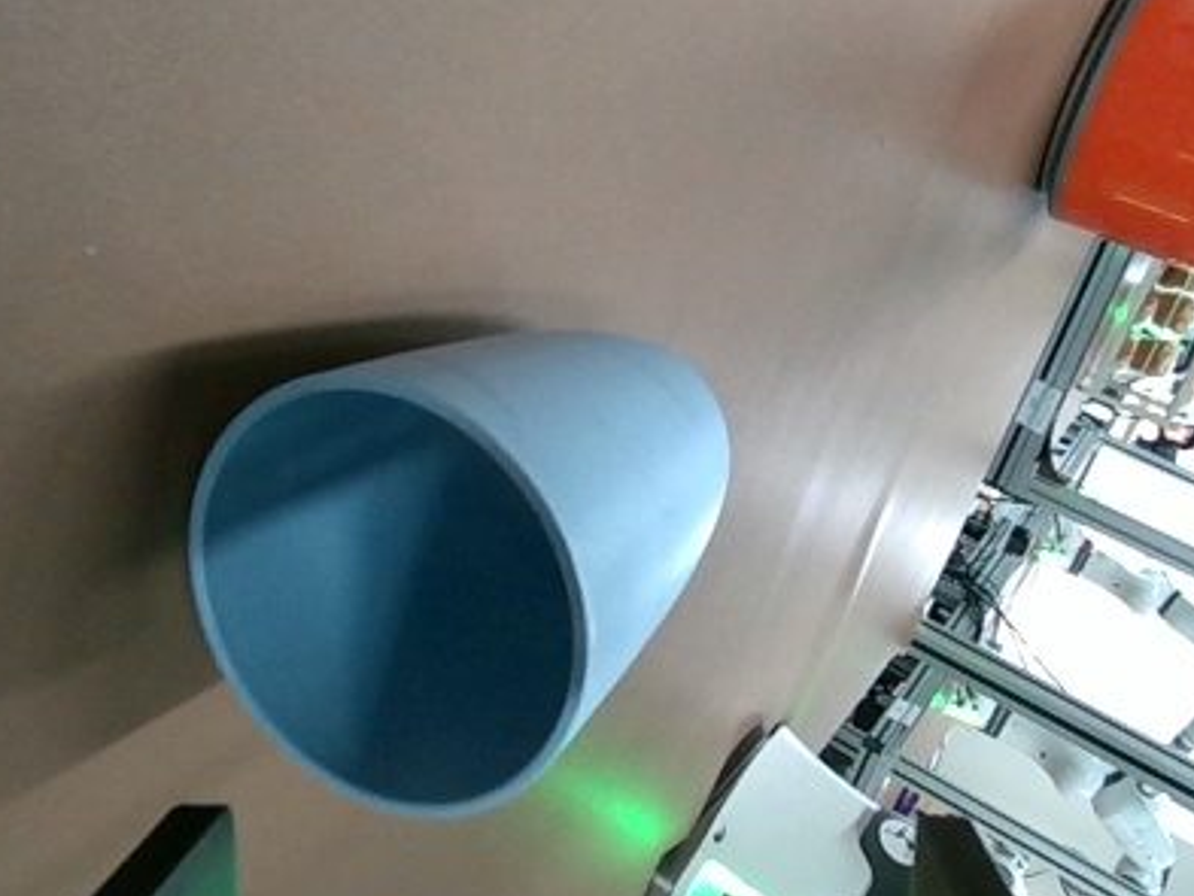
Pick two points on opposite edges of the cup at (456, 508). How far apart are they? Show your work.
True size ≈ 9.6 cm
Edge pixels: (283, 745), (583, 336)
Size in pixels = √((583 − 283)² + (745 − 336)²) = 507 px
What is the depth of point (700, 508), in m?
0.249
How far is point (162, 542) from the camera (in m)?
0.203
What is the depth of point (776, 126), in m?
0.359
